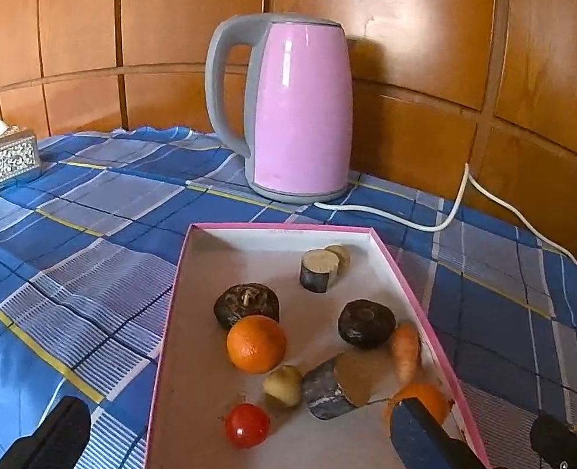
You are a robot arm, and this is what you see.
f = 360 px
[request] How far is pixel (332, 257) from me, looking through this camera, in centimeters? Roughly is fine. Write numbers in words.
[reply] thirty-two centimetres
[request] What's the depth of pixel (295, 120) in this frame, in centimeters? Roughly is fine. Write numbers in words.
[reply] forty-two centimetres
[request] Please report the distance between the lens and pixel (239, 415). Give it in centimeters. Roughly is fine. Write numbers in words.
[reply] eighteen centimetres
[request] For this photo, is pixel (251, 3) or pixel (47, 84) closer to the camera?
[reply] pixel (251, 3)
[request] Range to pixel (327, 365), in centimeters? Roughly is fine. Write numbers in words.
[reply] nineteen centimetres
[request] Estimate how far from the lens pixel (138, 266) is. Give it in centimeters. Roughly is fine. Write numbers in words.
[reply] thirty-two centimetres
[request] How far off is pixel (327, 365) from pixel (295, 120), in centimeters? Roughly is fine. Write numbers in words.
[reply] thirty-one centimetres
